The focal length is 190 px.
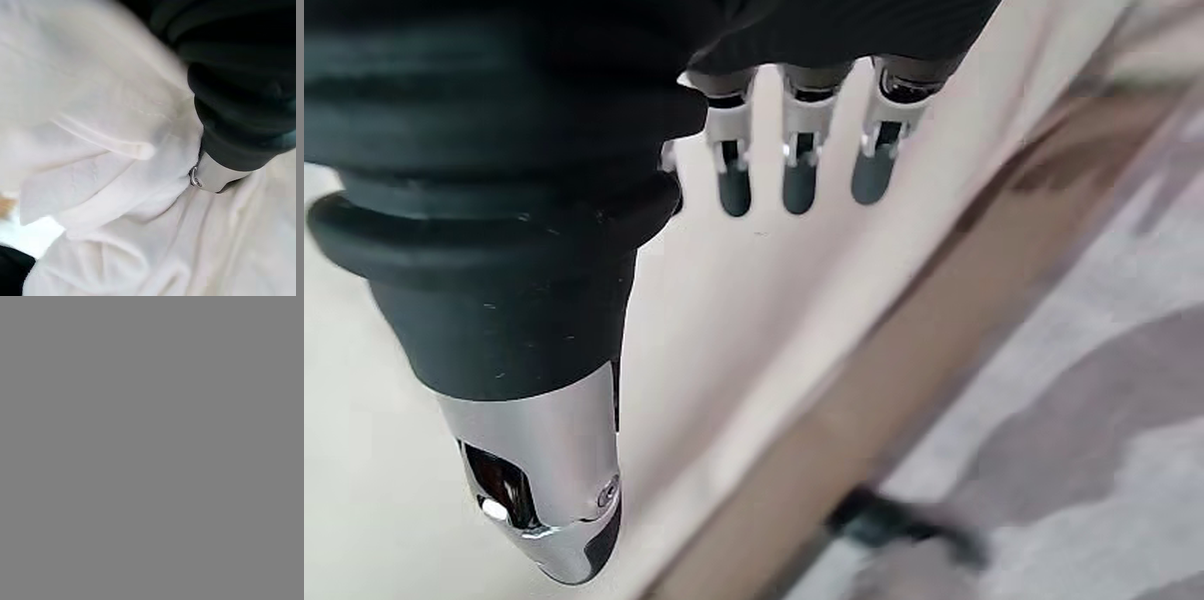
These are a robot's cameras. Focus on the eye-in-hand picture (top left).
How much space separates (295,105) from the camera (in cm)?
6.1

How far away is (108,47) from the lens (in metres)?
0.079

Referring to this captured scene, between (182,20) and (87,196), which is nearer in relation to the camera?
(182,20)

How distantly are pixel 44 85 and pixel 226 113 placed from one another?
3.06 inches

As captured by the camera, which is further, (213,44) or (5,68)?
(5,68)

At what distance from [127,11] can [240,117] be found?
51 millimetres

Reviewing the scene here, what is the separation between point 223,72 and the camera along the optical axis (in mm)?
64

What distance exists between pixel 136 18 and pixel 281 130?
62mm

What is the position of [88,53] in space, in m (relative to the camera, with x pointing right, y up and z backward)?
(-0.024, 0.038, -0.081)

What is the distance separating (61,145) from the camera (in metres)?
0.084

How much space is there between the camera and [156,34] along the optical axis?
67 millimetres

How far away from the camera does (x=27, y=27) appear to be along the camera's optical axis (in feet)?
0.244

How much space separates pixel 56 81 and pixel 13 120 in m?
0.030

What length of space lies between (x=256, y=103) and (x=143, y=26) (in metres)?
0.045

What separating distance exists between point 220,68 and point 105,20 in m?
0.041

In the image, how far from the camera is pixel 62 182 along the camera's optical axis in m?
0.084

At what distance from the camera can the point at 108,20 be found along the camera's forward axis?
0.068 m

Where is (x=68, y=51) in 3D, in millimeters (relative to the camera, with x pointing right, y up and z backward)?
(-32, 39, -81)

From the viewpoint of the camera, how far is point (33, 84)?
87 millimetres

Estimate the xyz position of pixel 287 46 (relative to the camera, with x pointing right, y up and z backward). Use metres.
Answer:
(0.033, 0.024, -0.049)
